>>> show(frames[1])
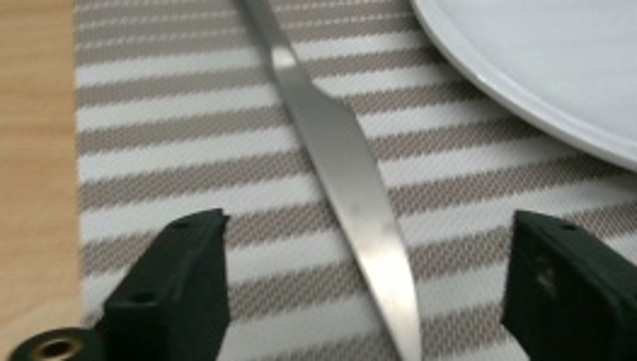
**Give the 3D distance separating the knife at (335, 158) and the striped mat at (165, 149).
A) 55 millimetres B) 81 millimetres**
A

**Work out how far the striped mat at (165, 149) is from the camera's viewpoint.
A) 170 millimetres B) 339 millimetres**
A

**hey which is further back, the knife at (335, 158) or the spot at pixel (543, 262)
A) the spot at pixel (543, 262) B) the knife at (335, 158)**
B

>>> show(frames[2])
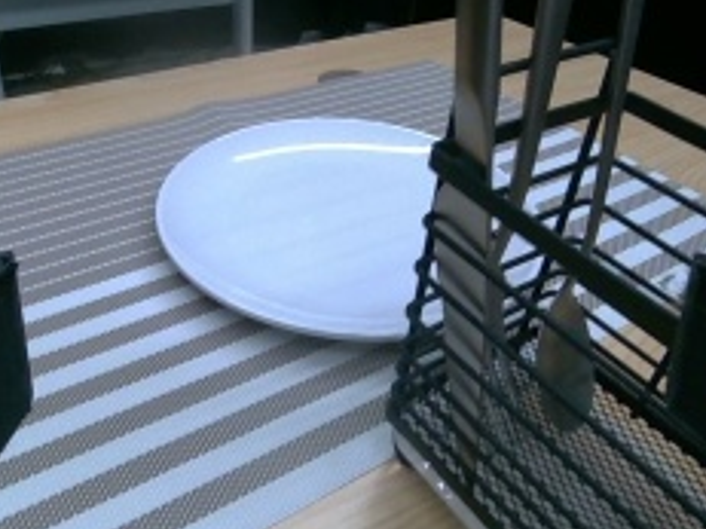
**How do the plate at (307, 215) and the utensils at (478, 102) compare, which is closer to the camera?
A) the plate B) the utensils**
B

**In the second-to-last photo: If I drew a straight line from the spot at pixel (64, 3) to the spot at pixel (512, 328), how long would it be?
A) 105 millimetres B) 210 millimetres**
B

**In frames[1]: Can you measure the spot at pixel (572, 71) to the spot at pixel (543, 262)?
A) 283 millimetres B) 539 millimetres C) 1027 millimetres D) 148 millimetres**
D

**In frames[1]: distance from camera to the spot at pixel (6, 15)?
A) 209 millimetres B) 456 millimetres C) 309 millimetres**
A

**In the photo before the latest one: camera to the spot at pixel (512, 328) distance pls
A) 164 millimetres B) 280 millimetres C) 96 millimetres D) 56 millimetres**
C

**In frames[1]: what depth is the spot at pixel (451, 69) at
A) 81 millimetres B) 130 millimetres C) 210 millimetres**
C

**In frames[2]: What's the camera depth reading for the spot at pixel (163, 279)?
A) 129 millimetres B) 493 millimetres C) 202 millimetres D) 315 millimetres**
D

